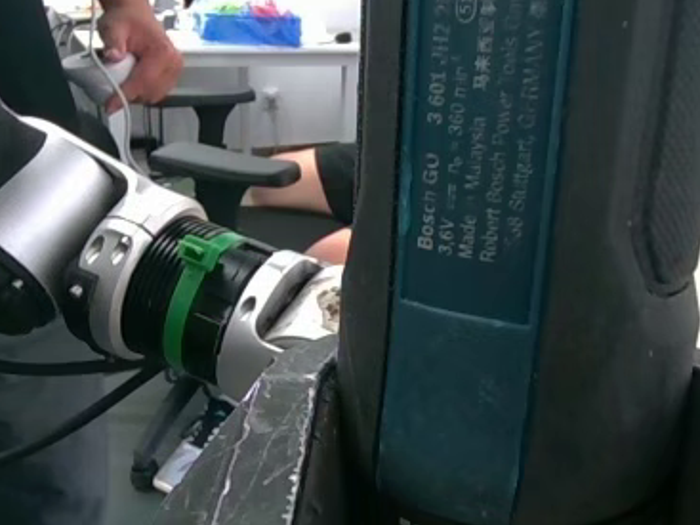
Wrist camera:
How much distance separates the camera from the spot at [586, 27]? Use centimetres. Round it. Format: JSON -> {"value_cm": 6}
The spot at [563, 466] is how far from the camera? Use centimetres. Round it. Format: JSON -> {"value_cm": 7}
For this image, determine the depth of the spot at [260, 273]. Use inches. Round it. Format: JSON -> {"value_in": 10}
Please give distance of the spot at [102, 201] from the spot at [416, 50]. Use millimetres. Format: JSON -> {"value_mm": 247}
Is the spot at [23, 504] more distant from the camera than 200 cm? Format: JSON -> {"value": false}
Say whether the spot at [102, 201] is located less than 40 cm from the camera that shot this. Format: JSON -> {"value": true}
